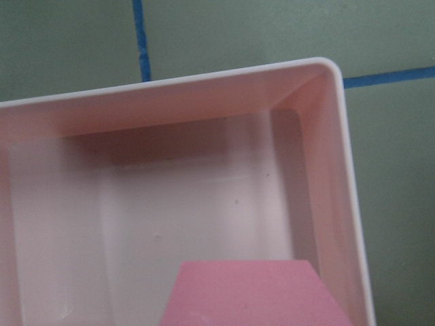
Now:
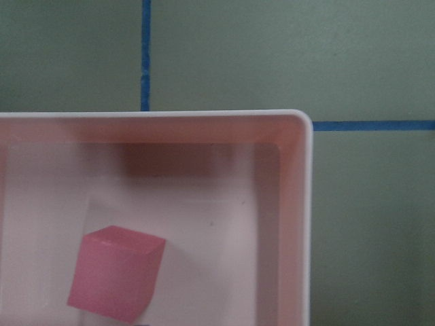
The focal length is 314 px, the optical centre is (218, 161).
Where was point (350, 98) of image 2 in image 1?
[367, 50]
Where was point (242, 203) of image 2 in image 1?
[265, 176]
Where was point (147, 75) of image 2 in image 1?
[145, 54]
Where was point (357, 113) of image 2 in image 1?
[377, 65]
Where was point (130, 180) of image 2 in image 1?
[141, 167]
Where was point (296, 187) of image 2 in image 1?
[328, 145]
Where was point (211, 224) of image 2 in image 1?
[234, 203]
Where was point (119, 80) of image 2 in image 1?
[117, 63]
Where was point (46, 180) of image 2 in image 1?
[53, 179]
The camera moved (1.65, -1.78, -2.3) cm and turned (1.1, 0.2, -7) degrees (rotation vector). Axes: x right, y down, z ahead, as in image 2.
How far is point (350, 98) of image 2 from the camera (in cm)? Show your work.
Same point in image 1: (367, 50)
Lens distortion: small
Corrected for the turn = (367, 50) rotated by (-1.1, -0.2, 7) degrees = (377, 76)
Disparity in x = 377 - 350 = 27 px
Pixels from centre = 377 - 218 = 159 px
Depth = (focal length * move right - pixels from centre * move ahead) / disparity = (314 * 1.65 - 159 * (-2.3)) / 27 = (518.1 - (-365.7)) / 27 = 883.8 / 27 = 32.7 cm
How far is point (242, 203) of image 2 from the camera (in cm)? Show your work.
Same point in image 1: (265, 176)
Lens distortion: small
Corrected for the turn = (265, 176) rotated by (-1.1, -0.2, 7) degrees = (261, 188)
Disparity in x = 261 - 242 = 19 px
Pixels from centre = 261 - 218 = 43 px
Depth = (focal length * move right - pixels from centre * move ahead) / disparity = (314 * 1.65 - 43 * (-2.3)) / 19 = (518.1 - (-98.9)) / 19 = 617 / 19 = 32.5 cm
